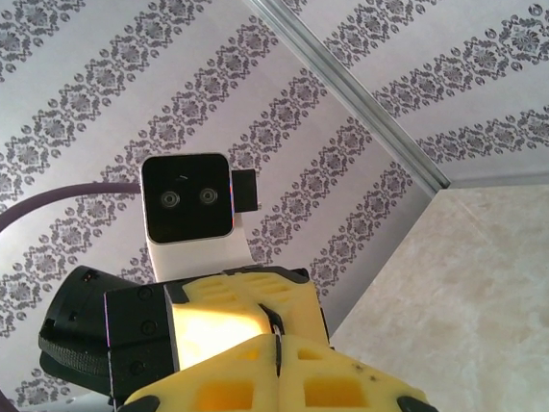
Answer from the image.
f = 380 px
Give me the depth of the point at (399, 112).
about 73 centimeters

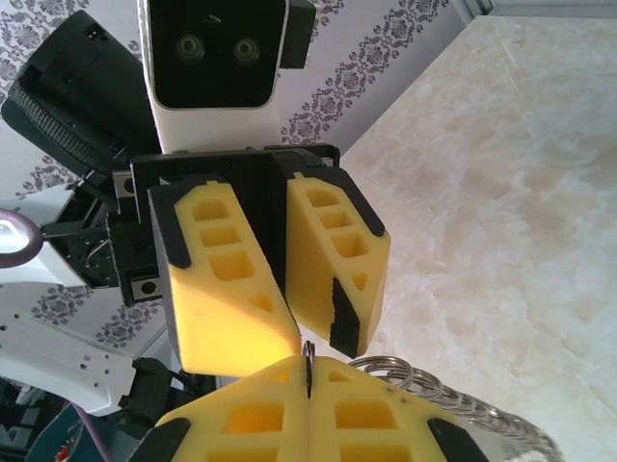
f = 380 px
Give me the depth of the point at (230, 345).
about 10 centimeters

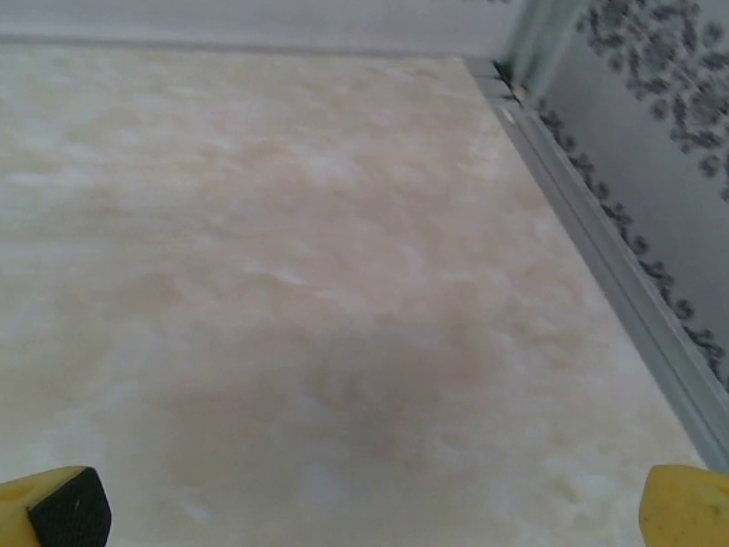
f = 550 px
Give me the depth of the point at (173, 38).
about 43 centimeters

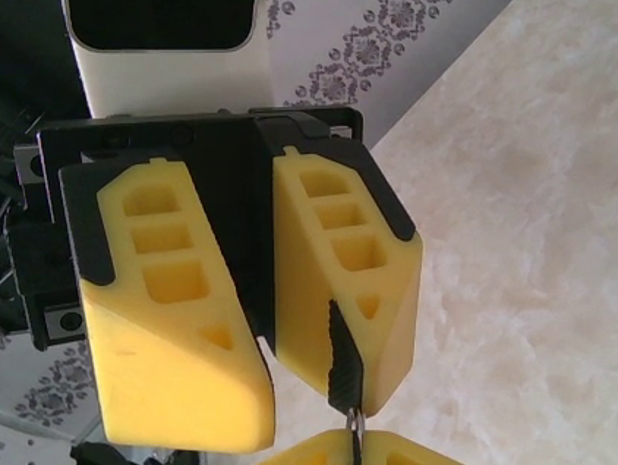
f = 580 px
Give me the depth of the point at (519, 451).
about 36 centimeters

